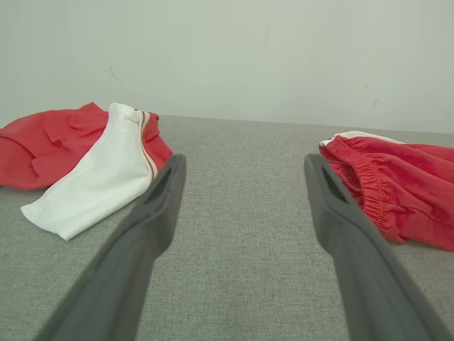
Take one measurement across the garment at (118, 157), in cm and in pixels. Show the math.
True span: about 13.6 cm
Edge pixels: (53, 232), (156, 115)
Span in the image = sqrt((156 - 53)^2 + (232 - 115)^2) = 156 px
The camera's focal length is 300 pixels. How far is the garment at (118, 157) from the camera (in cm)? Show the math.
Distance from the camera = focal length * true span / span in the image = 300 * 13.6 / 156 = 26.2 cm
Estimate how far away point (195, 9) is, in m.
0.567
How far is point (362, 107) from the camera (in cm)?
65.3
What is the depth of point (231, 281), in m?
0.208
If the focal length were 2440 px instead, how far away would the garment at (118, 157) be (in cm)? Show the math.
Distance from the camera = focal length * true span / span in the image = 2440 * 13.6 / 156 = 212.7 cm
